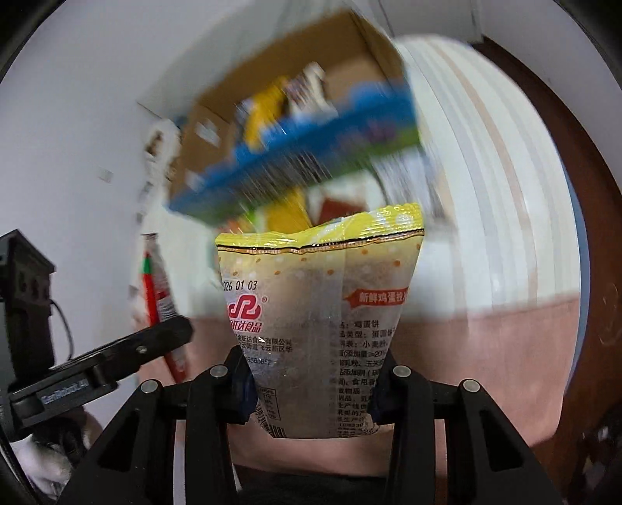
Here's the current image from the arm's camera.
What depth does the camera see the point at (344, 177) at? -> Approx. 10.7 inches
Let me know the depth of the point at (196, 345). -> Approx. 14.3 inches
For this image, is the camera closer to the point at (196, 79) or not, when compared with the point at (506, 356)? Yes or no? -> No
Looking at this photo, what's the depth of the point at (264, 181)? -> Approx. 10.7 inches
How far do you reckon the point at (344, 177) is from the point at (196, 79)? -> Approx. 62.7 inches
